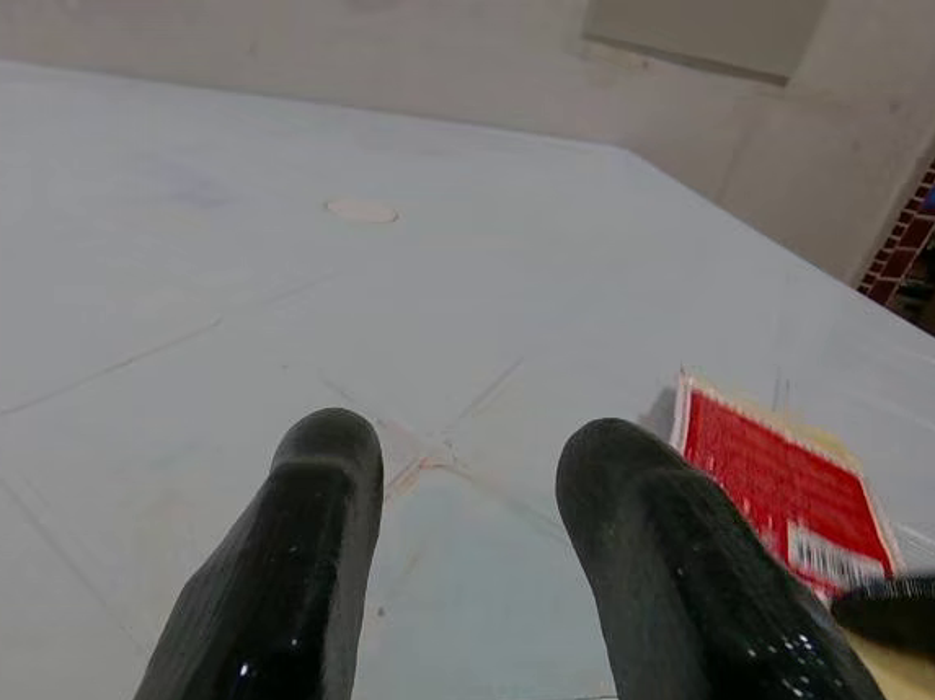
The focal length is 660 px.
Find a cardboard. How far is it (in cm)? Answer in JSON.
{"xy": [779, 483], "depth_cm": 23.1}
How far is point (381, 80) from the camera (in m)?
0.843
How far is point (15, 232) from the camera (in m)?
0.324
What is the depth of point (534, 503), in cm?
21.3
